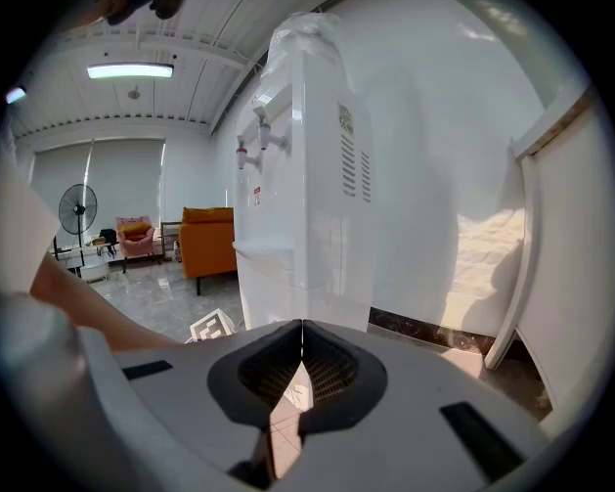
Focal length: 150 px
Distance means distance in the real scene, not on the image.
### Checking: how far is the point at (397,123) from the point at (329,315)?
My estimate is 30.3 in.

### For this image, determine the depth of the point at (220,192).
Maybe 86.7 in.

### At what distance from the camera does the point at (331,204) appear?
8.8 in from the camera.

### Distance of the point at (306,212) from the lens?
Its depth is about 7.3 in.

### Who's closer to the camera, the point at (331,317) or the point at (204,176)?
Going with the point at (331,317).

